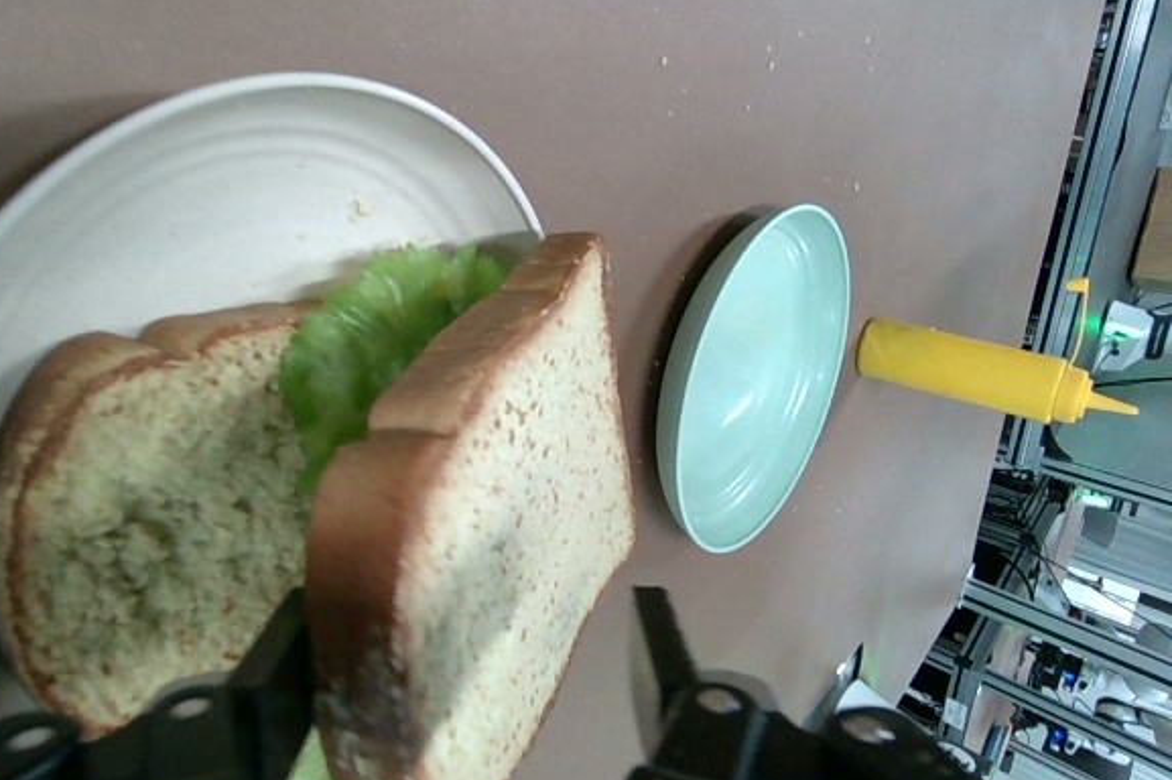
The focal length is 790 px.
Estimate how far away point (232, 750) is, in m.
0.101
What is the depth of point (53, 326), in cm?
17.7
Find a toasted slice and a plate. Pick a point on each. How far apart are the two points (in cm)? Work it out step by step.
Toasted slice: pixel (474, 529), depth ≈ 15.3 cm
Plate: pixel (750, 376), depth ≈ 47.3 cm
Offset across the image ≈ 14.4 cm
Depth offset = 47.3 - 15.3 = 32.0 cm
Distance = √(offset across the image² + depth offset²) = √(14.4² + 32.0²) = 35.1 cm
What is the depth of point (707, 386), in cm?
43.2
